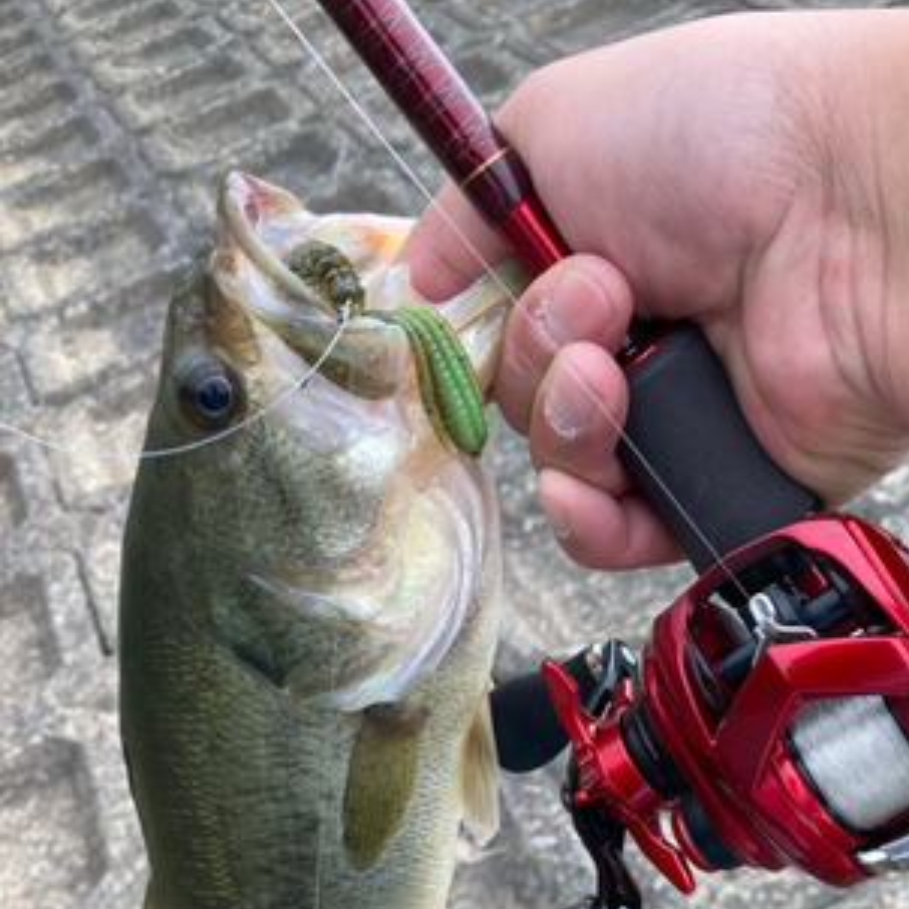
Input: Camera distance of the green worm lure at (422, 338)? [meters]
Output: I'd estimate 0.377 meters.
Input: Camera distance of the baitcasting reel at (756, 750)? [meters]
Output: I'd estimate 0.340 meters.
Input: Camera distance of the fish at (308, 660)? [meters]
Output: I'd estimate 0.395 meters.
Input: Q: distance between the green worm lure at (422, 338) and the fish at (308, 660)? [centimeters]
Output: Close to 6.7 centimeters.
